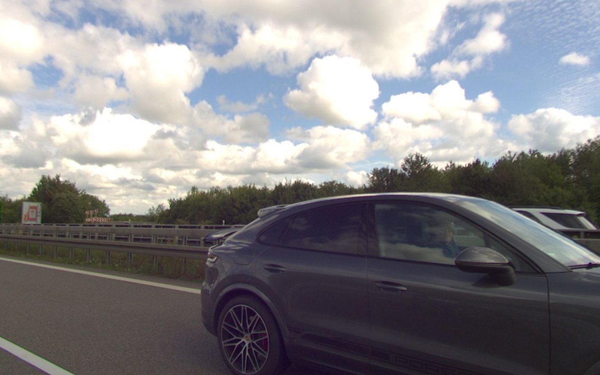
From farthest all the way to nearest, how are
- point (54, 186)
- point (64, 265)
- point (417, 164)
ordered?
point (54, 186), point (417, 164), point (64, 265)

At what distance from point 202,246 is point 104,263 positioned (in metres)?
11.7

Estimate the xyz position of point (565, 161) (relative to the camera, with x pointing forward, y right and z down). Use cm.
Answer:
(7306, 4165, -379)

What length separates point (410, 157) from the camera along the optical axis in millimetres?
55279

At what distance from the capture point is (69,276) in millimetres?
10894

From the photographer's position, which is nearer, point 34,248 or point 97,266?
point 97,266

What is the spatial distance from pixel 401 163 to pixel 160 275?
47.3 m

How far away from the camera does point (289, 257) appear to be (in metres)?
5.50

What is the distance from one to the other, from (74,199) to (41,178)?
12357 mm

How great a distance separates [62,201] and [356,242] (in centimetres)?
7317

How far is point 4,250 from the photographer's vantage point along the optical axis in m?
18.9

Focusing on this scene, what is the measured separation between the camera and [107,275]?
435 inches

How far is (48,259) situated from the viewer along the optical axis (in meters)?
15.2

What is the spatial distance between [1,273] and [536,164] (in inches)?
2931

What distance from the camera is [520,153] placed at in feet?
260

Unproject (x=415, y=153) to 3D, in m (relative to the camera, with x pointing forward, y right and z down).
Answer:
(55.05, 13.94, -4.05)

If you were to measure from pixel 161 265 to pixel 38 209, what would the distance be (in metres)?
70.8

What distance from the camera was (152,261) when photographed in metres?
14.0

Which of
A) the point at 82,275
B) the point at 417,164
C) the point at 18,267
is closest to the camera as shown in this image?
the point at 82,275

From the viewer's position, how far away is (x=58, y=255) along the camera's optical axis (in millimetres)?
16491

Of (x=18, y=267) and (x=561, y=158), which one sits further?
(x=561, y=158)

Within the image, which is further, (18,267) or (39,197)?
(39,197)

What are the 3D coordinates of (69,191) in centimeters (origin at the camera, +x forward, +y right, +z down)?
(7477, -4095, 67)
